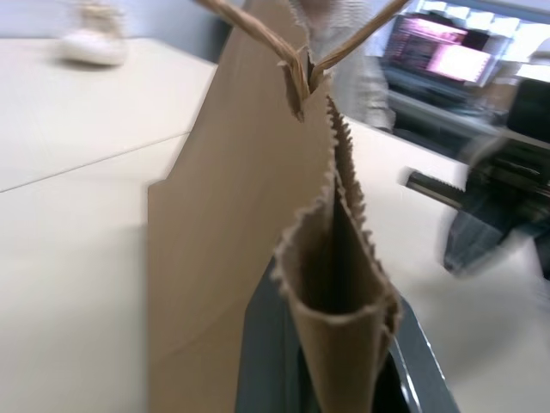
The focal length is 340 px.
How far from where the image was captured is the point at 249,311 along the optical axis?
0.228 ft

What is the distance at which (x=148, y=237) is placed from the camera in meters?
0.265

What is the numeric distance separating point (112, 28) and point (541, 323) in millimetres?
757

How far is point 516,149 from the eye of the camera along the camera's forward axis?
19.7 cm

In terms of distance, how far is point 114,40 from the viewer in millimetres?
614

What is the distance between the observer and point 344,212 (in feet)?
0.222

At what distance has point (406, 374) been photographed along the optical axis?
0.059 meters

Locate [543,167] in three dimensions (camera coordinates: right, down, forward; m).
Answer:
(0.155, -0.024, 0.191)

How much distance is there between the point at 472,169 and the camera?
0.214m

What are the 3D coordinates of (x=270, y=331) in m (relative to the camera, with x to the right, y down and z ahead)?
(-0.001, 0.023, 0.064)

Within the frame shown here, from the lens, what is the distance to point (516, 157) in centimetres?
19.7

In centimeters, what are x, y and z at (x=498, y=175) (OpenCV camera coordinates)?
(13.7, -2.0, 20.3)

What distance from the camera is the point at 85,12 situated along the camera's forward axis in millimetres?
618
